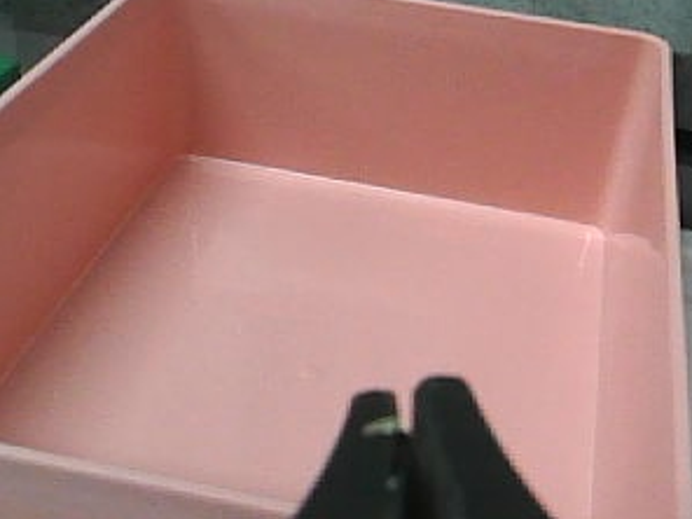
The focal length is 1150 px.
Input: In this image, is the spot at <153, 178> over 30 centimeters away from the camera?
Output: yes
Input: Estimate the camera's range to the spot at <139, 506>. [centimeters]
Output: 27.0 centimeters
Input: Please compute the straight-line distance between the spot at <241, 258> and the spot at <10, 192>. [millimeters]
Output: 120 millimeters
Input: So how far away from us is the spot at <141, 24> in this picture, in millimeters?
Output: 508 millimeters
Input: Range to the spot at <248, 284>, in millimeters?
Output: 494 millimeters
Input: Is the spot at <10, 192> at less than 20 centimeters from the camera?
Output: no
